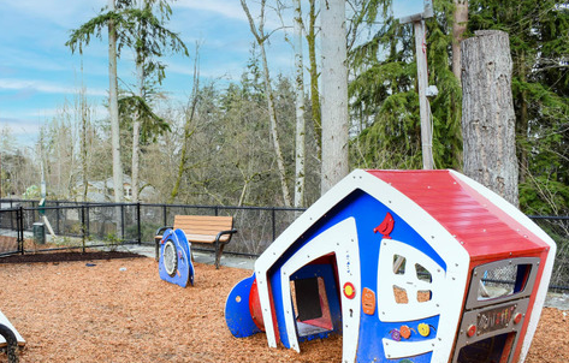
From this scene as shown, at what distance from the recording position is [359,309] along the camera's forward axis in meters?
3.94

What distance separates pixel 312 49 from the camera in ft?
55.5

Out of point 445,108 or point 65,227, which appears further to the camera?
point 65,227

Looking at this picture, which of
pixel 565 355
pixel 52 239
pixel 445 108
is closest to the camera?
pixel 565 355

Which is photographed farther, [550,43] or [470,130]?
[550,43]

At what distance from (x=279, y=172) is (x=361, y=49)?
6729mm

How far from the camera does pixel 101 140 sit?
32.2m

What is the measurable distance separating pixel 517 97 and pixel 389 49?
3.77 meters

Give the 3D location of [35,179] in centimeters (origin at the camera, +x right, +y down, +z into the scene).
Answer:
(-2726, -23, 5117)

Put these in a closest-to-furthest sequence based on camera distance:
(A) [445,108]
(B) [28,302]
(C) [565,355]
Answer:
(C) [565,355] < (B) [28,302] < (A) [445,108]

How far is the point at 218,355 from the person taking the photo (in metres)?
4.56

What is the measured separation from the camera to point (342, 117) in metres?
7.01

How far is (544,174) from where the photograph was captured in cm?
1446

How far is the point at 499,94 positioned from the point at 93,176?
2827 cm

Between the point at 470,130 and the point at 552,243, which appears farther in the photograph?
the point at 470,130

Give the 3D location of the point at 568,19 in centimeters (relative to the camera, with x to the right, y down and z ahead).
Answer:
(773, -441, 1422)

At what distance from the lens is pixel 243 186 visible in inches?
809

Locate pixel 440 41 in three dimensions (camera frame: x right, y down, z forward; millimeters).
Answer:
(3748, -3375, 12272)

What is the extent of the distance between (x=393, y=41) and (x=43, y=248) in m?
10.9

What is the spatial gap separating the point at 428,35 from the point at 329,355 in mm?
10221

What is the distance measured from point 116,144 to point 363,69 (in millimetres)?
8360

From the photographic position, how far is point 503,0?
14611 millimetres

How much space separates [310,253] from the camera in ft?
13.9
